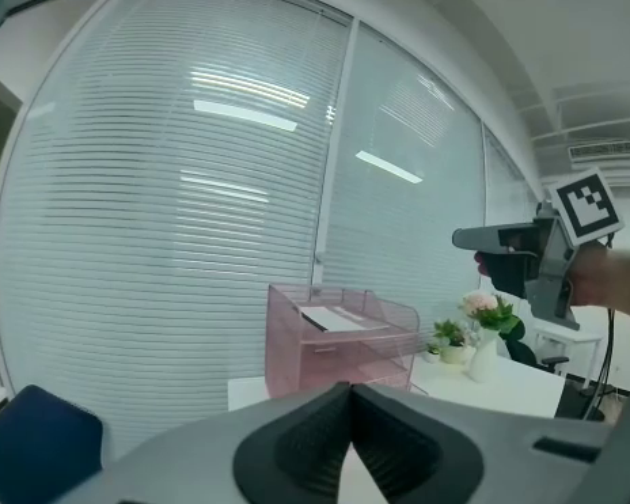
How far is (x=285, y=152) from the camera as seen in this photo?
2.109ft

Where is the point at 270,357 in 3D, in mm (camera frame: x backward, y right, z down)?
(-453, -113, 249)

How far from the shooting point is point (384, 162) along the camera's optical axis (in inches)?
30.71

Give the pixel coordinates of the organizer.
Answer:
[345, 356]

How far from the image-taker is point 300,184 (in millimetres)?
655

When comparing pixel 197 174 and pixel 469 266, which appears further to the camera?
pixel 469 266

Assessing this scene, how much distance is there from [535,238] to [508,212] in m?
1.720

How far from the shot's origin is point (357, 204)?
0.724 metres

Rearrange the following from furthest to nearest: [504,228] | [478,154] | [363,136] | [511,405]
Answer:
[478,154] → [363,136] → [511,405] → [504,228]

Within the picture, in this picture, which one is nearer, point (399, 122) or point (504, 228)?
point (504, 228)

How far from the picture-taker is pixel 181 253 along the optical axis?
0.522 metres

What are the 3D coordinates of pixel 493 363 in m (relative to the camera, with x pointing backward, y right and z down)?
(-0.485, 0.627, 0.379)

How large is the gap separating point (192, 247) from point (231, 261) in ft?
0.367

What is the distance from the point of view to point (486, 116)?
3.877 feet

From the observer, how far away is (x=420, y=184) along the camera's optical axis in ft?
2.776

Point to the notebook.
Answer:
[327, 318]

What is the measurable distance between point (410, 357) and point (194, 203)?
2.158ft

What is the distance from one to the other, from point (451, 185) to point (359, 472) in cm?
122.6

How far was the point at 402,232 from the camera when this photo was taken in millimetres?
792
